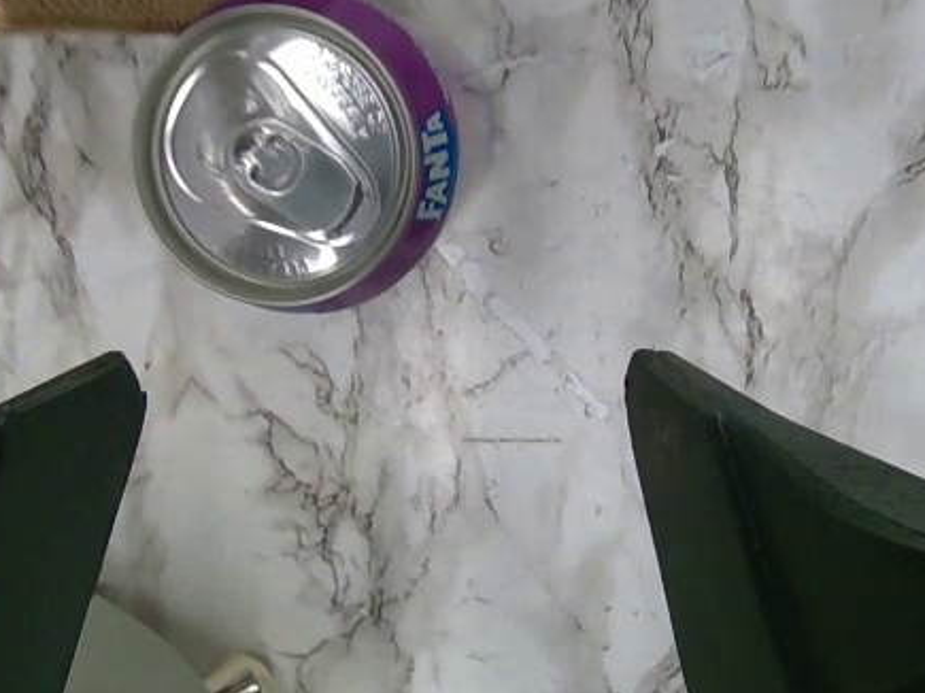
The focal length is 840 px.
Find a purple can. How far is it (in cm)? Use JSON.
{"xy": [298, 158], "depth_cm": 15.0}
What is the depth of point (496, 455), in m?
0.28
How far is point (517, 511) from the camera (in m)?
0.28
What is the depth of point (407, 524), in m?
0.29
